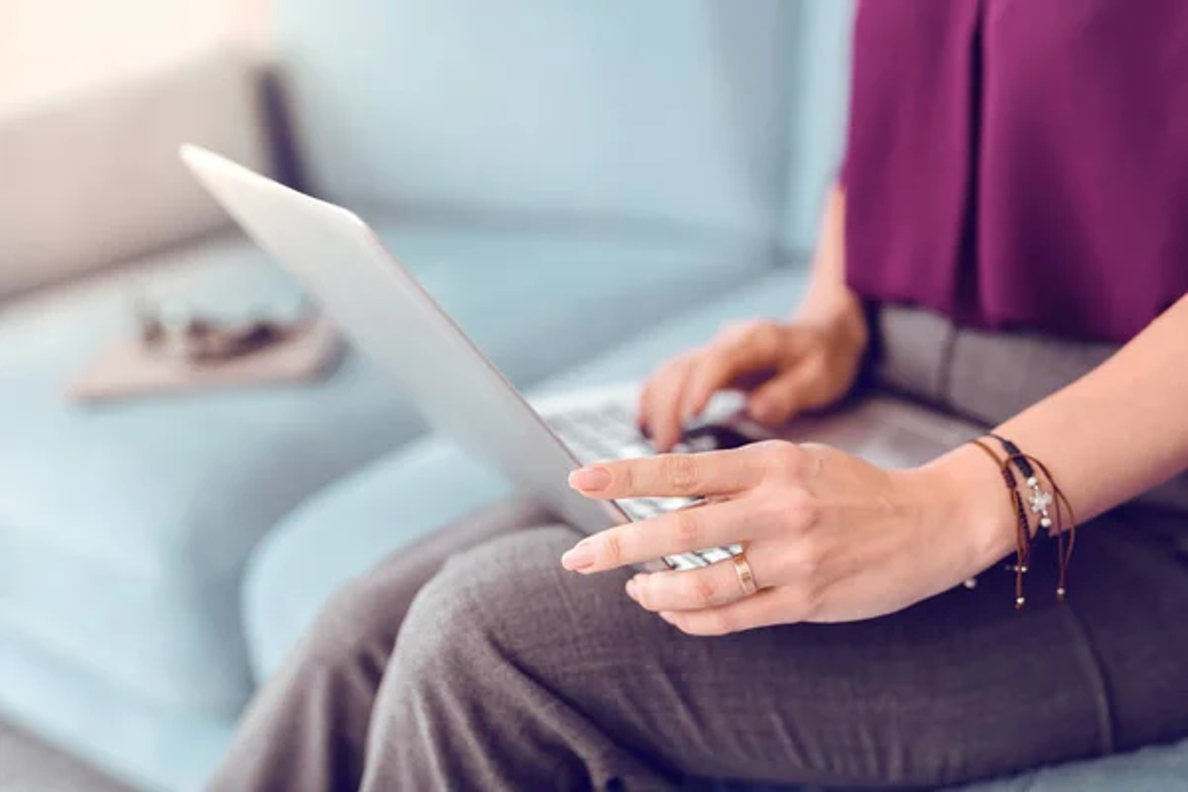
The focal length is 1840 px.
Which is closer to where the photo was taken from, the laptop keyboard or the beaded bracelet seen at (1036, 507)? Reply in plain English.
The beaded bracelet is the nearer one.
How much does the beaded bracelet seen at (1036, 507) measure along its longest side? [cm] Reply in plain English.
6 centimeters or so.
